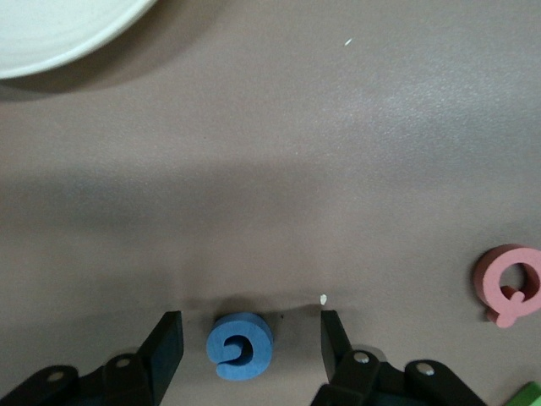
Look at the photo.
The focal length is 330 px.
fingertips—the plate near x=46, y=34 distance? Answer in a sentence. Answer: The gap between the jaw tips and the plate is about 6 inches.
